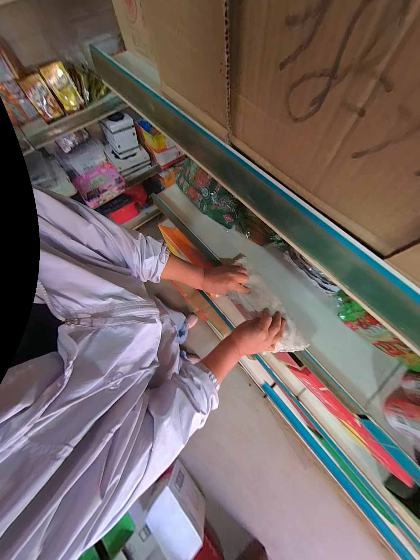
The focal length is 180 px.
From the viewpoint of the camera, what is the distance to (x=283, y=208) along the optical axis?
0.716ft

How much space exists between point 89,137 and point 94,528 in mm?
1604

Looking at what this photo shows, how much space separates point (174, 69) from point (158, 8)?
0.048 metres

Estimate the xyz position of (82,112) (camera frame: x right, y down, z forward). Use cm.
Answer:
(-63.7, -83.8, 89.3)

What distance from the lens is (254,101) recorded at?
182 millimetres

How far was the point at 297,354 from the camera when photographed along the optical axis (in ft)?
1.548

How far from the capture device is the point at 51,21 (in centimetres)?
77.8

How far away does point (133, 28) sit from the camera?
324 millimetres

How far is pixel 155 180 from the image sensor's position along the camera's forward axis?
4.651 feet

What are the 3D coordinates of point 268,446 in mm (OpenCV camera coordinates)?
(342, 976, 1052)

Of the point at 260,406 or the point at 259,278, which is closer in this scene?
the point at 259,278

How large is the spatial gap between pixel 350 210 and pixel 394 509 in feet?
3.331

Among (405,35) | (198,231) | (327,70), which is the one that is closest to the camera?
(405,35)

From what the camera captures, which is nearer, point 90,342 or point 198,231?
point 90,342

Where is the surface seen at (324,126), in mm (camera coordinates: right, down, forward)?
(94, -125, 146)

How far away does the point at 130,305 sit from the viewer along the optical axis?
0.850ft

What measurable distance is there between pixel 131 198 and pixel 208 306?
3.243 feet

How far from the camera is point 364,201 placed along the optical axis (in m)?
0.160

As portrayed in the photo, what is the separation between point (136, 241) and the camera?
36.2 centimetres

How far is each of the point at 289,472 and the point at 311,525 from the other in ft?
0.673

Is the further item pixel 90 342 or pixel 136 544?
pixel 136 544

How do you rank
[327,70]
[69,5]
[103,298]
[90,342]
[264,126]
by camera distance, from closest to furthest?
[327,70] → [264,126] → [90,342] → [103,298] → [69,5]

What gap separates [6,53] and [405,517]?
2186 millimetres
